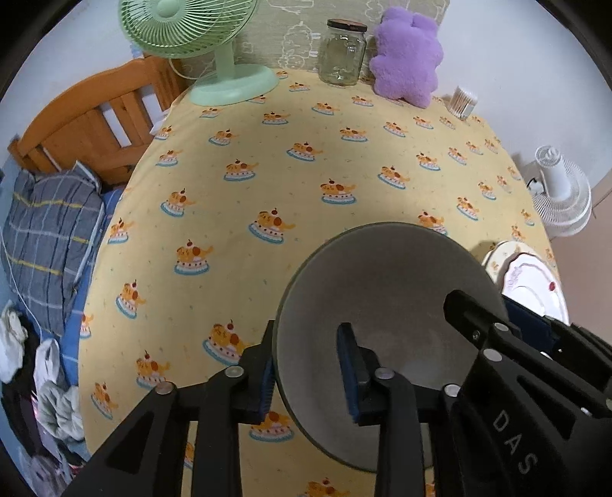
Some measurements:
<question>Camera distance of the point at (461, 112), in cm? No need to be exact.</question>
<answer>35</answer>
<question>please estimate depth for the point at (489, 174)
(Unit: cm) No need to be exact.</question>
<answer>30</answer>
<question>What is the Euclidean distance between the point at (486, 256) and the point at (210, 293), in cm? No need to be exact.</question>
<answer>27</answer>
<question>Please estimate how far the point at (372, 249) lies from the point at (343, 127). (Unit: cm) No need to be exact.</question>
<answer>26</answer>
